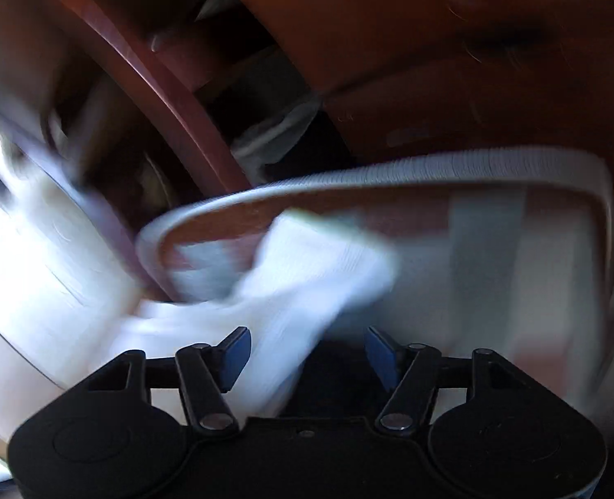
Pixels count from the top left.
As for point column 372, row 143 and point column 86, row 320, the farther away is point column 86, row 320.
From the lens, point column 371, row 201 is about 204 millimeters away.
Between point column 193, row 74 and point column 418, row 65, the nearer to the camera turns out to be point column 418, row 65.
